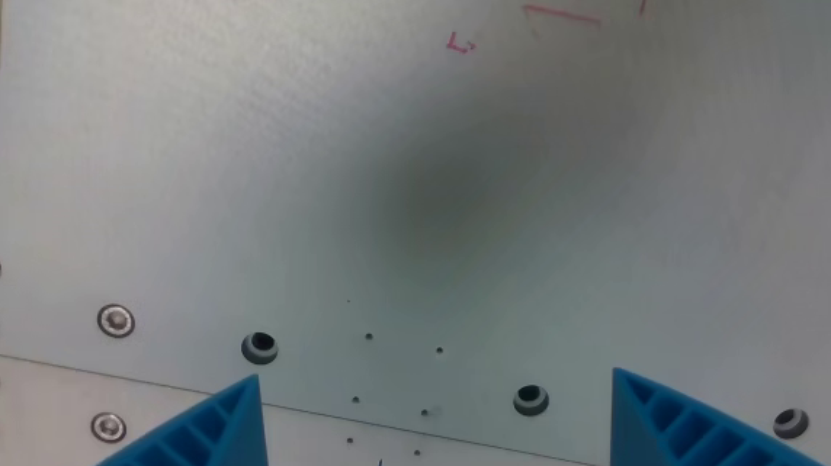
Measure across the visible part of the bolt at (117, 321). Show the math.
True span ≈ 1.9 cm
Edge pixels: (98, 321), (134, 321)
Span in pixels = 134 - 98 = 36 px
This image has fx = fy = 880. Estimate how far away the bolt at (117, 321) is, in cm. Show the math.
Distance = focal length * true span / span in pixels = 880 * 1.9 / 36 = 46.4 cm
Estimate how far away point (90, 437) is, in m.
0.51
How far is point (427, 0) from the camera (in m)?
0.40
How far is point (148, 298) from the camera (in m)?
0.47
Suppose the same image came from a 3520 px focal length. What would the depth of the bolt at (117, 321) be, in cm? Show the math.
Distance = focal length * true span / span in pixels = 3520 * 1.9 / 36 = 185.8 cm
